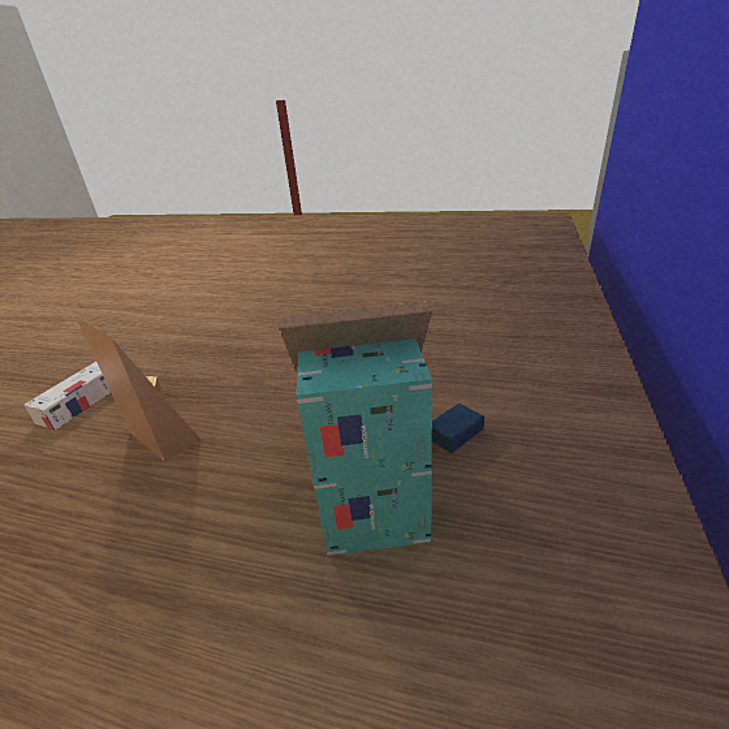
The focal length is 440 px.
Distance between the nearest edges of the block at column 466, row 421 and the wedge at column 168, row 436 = 0.191 m
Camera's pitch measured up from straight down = 58 degrees
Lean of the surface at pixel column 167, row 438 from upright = 0 degrees
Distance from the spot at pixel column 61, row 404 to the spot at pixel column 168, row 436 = 0.133 m
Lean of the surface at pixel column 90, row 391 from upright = 1 degree
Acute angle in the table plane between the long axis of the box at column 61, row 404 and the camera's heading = 26 degrees
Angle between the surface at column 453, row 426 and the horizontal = 1 degree
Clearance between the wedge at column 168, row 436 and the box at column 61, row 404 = 0.071 m
